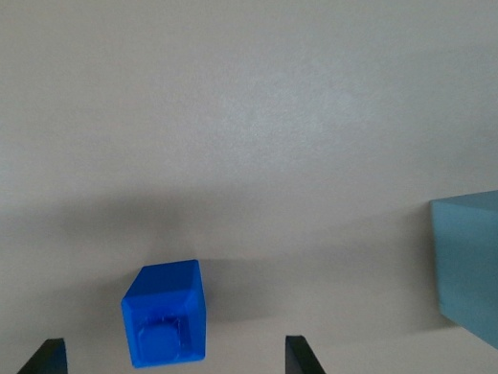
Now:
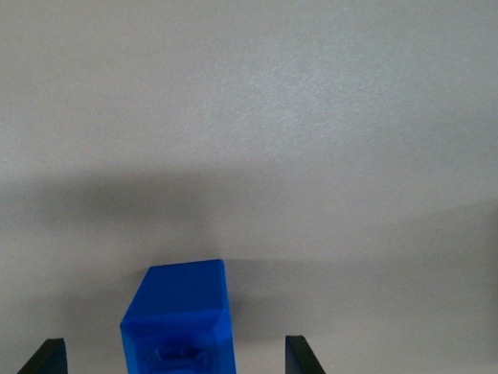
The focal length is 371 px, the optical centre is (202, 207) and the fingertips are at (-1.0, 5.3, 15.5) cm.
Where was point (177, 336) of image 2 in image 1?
[160, 308]
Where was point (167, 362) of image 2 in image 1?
[152, 325]
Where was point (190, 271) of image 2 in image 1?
[172, 268]
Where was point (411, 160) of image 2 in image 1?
[335, 181]
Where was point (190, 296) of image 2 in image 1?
[170, 283]
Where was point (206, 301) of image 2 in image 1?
[181, 285]
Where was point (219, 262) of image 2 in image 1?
[195, 261]
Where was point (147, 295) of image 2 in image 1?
[139, 284]
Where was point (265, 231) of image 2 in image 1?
[229, 237]
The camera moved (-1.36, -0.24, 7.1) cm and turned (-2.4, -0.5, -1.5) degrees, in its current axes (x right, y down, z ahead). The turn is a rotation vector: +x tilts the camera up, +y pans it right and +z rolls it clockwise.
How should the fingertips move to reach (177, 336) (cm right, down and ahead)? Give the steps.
Match in image 1: (160, 308)
Lens distortion: small
Corrected for the turn = (160, 308) rotated by (2.4, 0.5, 1.5) degrees = (161, 290)
Parallax in y = 290 - 336 = -46 px
Pixels from centre = 290 - 207 = 83 px
Depth = (focal length × move down - pixels from centre × move ahead) / parallax = (371 × (-0.24) - 83 × 7.1) / (-46) = (-89.04 - 589.3) / (-46) = -678.34 / (-46) = 14.7 cm
Right of the camera = (x - centre x) × depth / focal length = (177 - 202) × 14.7 / 371 = -1.0 cm
Down from the camera = (y - centre y) × depth / focal length = (336 - 207) × 14.7 / 371 = 5.1 cm
From the fingertips = (right, down, depth) - fingertips = (-1.0, 5.1, 14.7) - (-1.0, 5.3, 15.5) = (0.0, -0.2, -0.8) cm
Between the fingers? yes
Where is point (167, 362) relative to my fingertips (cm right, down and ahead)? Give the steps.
Match in image 1: (152, 325)
Lens distortion: small
Corrected for the turn = (152, 325) rotated by (2.4, 0.5, 1.5) degrees = (153, 307)
Parallax in y = 307 - 362 = -55 px
Pixels from centre = 307 - 207 = 100 px
Depth = (focal length × move down - pixels from centre × move ahead) / parallax = (371 × (-0.24) - 100 × 7.1) / (-55) = (-89.04 - 710) / (-55) = -799.04 / (-55) = 14.5 cm
Right of the camera = (x - centre x) × depth / focal length = (167 - 202) × 14.5 / 371 = -1.4 cm
Down from the camera = (y - centre y) × depth / focal length = (362 - 207) × 14.5 / 371 = 6.1 cm
From the fingertips = (right, down, depth) - fingertips = (-1.4, 6.1, 14.5) - (-1.0, 5.3, 15.5) = (-0.4, 0.8, -1.0) cm
Between the fingers? yes
